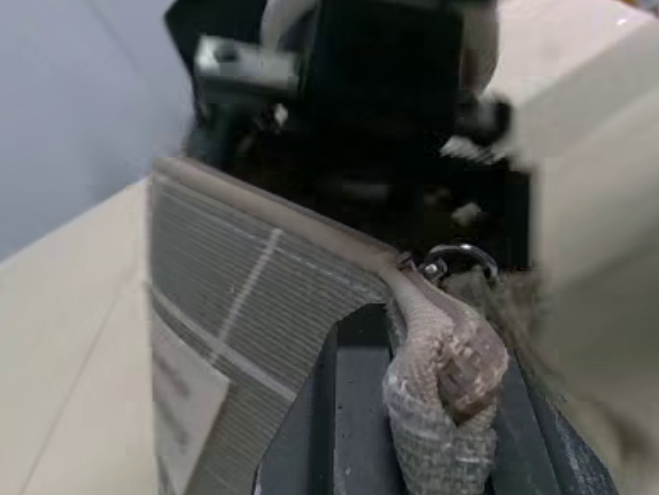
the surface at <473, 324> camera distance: 7 centimeters
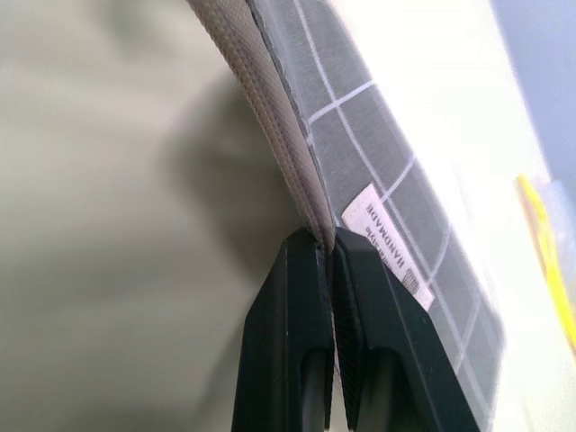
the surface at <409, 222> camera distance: 14 centimeters
